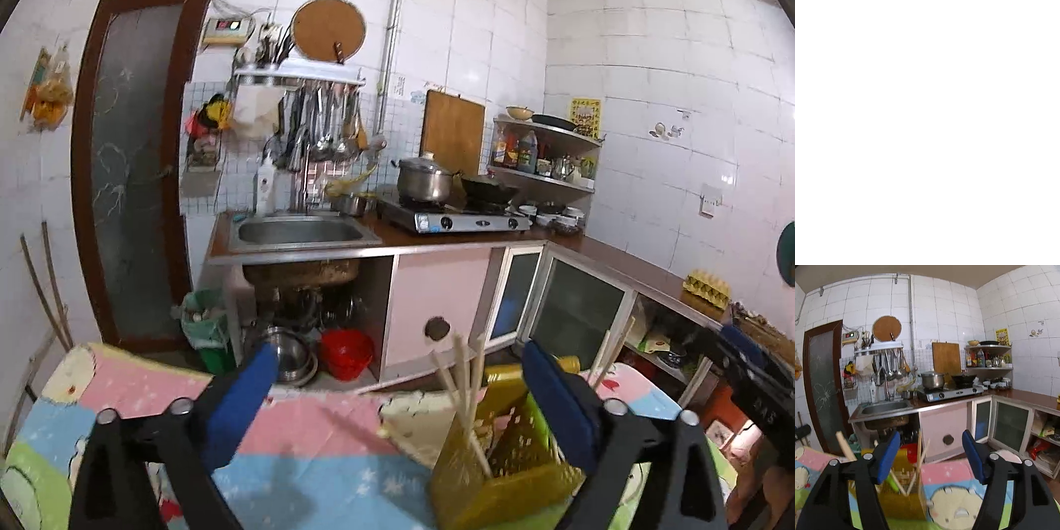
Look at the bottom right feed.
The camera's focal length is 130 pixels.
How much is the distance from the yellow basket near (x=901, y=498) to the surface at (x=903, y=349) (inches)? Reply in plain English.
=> Looks like 60.5 inches.
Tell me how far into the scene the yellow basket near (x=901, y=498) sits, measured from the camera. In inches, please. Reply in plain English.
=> About 6.2 inches.
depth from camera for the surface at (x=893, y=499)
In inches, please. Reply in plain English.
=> Estimated at 6.3 inches.
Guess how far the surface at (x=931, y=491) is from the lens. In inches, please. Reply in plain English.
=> That's 10.5 inches.
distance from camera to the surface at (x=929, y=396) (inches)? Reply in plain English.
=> Close to 45.3 inches.
